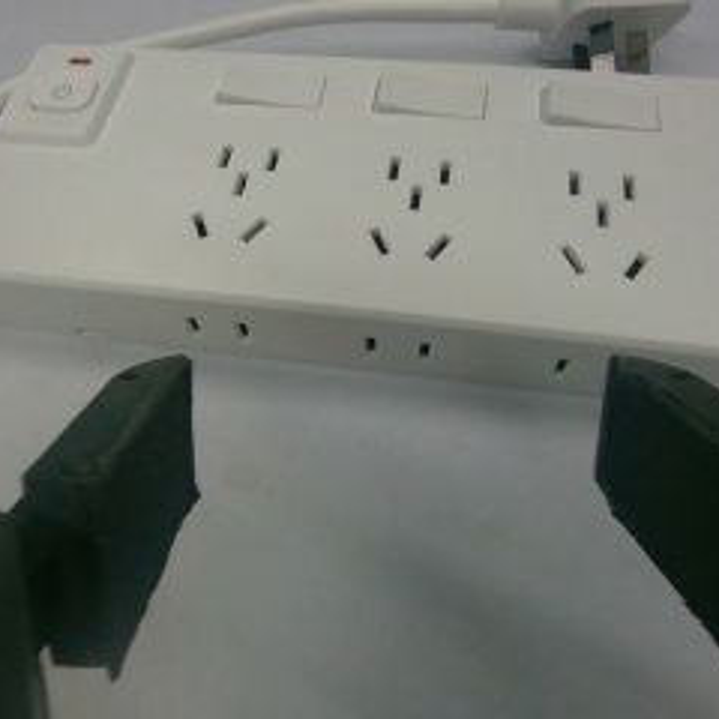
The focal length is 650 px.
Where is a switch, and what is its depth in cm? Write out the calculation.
Position in the image: (411, 94)
Opposite edges: (379, 91), (486, 100)
Apparent span = √((486 - 379)² + (100 - 91)²) = 107 px
Physical span ≈ 2.9 cm
Distance = focal length · physical span / apparent span = 650 · 2.9 / 107 = 17.6 cm
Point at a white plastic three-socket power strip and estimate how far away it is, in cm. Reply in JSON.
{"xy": [498, 226], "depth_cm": 15.4}
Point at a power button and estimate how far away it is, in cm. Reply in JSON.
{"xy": [61, 91], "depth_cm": 18.4}
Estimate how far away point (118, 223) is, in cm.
16.2
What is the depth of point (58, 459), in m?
0.071
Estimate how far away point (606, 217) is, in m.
0.154
